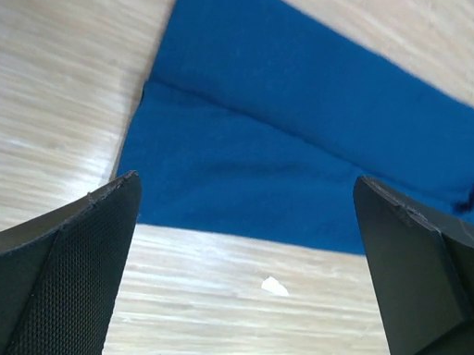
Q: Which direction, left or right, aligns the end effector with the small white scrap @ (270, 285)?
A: Hmm, right.
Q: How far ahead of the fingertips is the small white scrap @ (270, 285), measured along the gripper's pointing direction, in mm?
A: About 32 millimetres.
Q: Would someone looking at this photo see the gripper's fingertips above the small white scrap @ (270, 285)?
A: Yes.
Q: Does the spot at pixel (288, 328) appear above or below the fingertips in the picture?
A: The spot at pixel (288, 328) appears below the fingertips in the picture.
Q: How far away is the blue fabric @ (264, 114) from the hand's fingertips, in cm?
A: It's 17 centimetres.
